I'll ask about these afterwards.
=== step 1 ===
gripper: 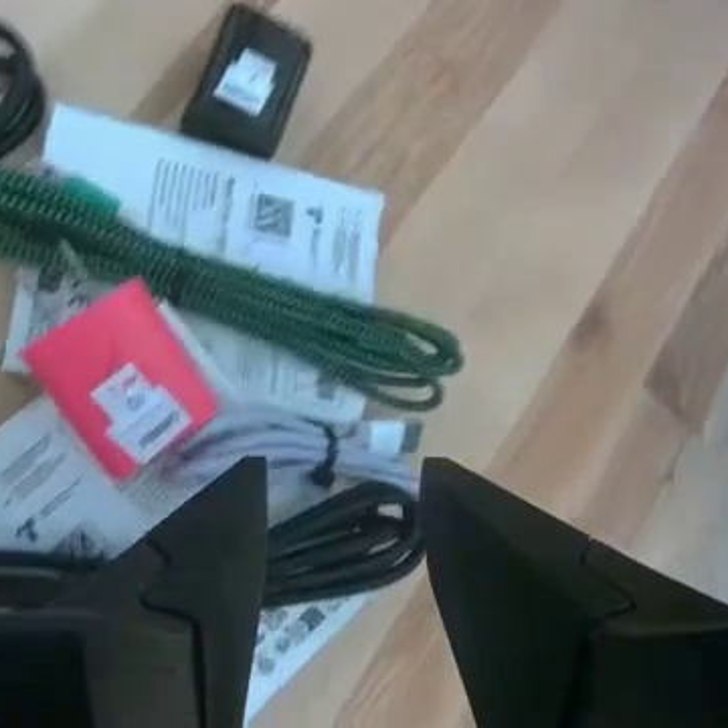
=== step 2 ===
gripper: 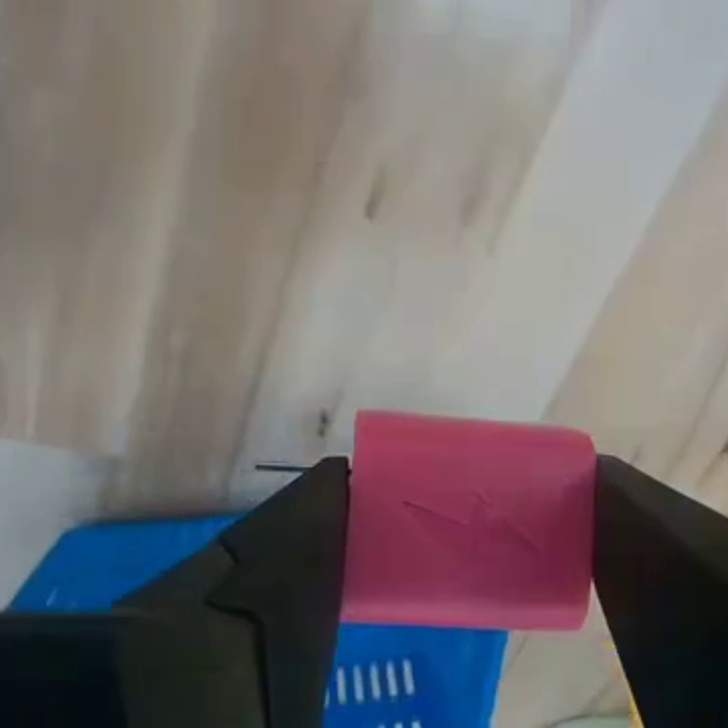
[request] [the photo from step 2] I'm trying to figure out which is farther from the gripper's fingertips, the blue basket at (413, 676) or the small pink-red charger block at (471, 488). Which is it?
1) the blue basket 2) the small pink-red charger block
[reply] 1
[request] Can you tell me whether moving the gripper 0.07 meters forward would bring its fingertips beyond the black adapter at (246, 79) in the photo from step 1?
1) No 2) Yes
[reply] 1
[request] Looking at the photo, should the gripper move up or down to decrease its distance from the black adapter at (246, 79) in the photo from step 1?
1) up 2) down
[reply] 1
